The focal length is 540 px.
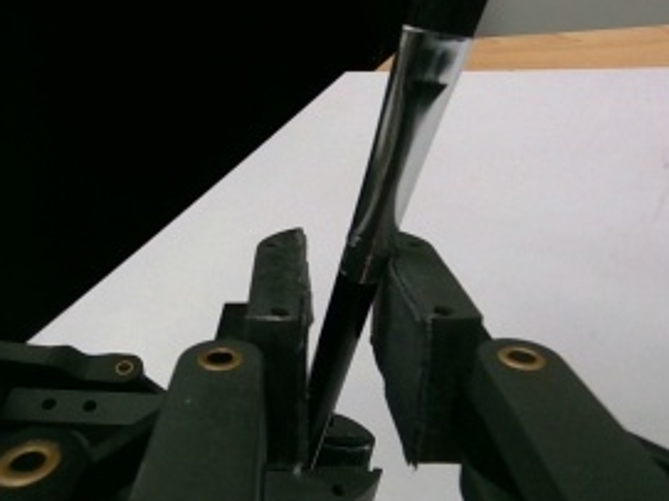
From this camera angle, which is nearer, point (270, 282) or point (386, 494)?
point (270, 282)

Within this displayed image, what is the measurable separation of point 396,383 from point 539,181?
11.13 inches

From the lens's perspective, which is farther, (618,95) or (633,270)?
(618,95)

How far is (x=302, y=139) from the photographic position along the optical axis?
521mm

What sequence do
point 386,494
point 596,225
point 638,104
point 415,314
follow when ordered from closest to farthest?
point 415,314, point 386,494, point 596,225, point 638,104

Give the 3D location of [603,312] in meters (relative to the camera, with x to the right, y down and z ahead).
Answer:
(0.122, 0.028, 0.254)

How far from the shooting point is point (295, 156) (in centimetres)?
49.6

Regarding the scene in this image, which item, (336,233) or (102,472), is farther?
(336,233)

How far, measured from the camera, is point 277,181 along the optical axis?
18.76 inches

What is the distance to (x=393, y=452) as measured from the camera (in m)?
0.243

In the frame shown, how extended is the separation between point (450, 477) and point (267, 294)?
0.581 ft

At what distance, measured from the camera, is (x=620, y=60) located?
1.418 ft

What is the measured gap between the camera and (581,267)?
0.909 feet

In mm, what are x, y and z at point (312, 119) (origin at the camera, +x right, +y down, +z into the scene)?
(-23, -133, 542)

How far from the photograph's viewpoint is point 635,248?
27.3 centimetres

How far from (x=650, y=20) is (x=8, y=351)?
1.607 m

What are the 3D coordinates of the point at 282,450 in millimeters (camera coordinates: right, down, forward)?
(-8, 30, 80)

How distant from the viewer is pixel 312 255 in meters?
0.376

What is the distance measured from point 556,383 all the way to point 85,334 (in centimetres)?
42.2

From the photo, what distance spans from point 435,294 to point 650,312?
0.677 ft

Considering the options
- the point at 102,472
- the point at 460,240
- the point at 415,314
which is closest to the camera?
the point at 102,472

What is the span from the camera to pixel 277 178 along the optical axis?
0.482 meters

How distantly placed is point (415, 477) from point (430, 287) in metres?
0.175
